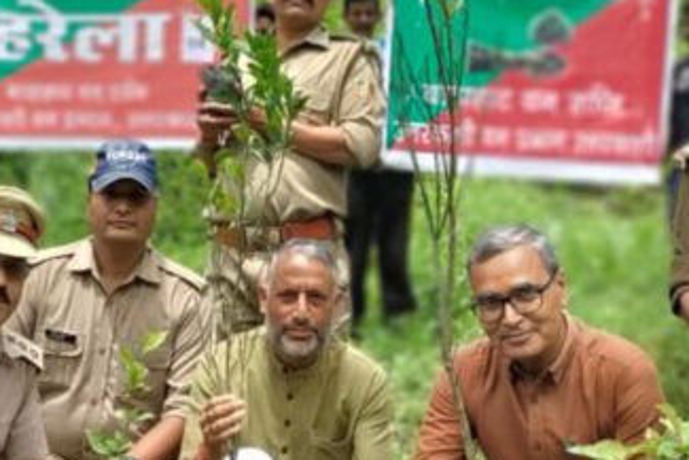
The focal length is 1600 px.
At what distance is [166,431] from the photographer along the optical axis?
4613mm

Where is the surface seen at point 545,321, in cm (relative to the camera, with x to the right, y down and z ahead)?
(49, 22, 391)

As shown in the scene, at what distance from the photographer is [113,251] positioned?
4.81 m

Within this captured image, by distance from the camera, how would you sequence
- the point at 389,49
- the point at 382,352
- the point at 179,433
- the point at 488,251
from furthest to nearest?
the point at 382,352 → the point at 389,49 → the point at 179,433 → the point at 488,251

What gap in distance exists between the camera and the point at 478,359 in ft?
13.7

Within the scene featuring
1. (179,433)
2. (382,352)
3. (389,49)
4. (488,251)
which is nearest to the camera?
(488,251)

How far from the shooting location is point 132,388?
4.60 m

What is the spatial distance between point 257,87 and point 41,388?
54.8 inches

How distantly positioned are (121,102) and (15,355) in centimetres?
395

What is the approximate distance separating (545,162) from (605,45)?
0.71 meters

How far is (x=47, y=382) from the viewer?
473 cm

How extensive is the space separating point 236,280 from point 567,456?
4.46ft

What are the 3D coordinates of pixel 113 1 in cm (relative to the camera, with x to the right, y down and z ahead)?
(-116, -115, 807)

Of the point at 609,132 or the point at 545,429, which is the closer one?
the point at 545,429

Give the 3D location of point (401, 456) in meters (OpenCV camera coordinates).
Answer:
(0.22, 0.87, 6.08)

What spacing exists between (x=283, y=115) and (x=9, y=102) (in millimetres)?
4395

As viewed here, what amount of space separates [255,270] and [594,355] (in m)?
1.39

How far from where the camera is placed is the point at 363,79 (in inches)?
211

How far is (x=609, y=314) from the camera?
8.48 metres

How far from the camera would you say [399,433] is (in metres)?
6.50

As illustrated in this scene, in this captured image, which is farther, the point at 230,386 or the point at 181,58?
the point at 181,58

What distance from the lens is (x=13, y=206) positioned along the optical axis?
4113mm

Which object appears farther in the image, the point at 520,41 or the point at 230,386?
the point at 520,41
